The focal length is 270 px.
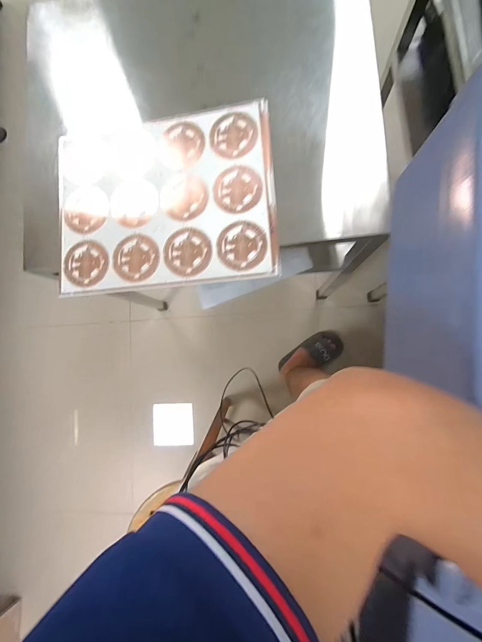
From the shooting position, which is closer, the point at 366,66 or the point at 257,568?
the point at 257,568

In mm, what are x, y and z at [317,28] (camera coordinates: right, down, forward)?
(138, -528, 496)

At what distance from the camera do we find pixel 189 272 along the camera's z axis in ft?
1.620

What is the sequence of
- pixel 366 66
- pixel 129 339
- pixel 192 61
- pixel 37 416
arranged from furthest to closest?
pixel 37 416
pixel 129 339
pixel 192 61
pixel 366 66

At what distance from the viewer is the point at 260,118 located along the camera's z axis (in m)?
0.497

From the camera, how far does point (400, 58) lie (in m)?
0.664

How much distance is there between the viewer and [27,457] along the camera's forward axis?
1.704 meters

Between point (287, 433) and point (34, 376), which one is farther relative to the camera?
point (34, 376)

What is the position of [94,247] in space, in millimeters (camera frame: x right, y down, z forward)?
(-280, -141, 523)

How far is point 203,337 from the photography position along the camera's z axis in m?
1.152

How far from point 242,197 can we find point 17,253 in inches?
58.76

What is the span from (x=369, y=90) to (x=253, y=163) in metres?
0.234

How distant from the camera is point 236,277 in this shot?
0.484 meters

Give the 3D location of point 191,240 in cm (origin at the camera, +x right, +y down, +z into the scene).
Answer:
(-9.0, -14.7, 50.0)

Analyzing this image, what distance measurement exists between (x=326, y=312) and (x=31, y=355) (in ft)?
5.727

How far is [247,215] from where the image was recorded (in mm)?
490

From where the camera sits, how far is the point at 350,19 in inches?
18.91

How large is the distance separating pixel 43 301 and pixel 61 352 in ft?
1.259

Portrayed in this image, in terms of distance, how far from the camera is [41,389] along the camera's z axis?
179.4 cm

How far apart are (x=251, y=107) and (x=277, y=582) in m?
0.628

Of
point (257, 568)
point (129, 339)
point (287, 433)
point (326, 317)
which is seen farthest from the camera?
point (129, 339)

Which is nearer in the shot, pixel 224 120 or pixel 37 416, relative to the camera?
pixel 224 120

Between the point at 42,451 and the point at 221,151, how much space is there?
209.6cm
